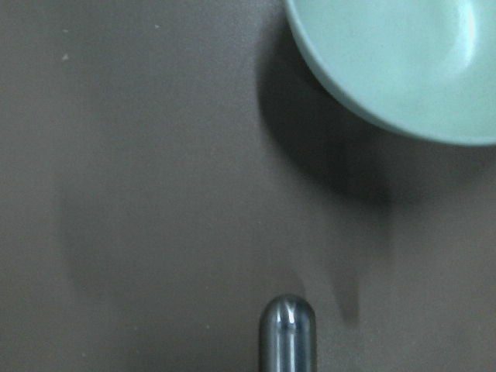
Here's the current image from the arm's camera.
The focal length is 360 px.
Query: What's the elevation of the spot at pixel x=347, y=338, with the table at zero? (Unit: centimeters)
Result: Its height is 0.0 centimetres.
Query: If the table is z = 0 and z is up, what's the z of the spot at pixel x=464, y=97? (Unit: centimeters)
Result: It's 1.5 centimetres up.
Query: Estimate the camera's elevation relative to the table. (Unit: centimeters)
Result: The camera is at 17.6 centimetres.
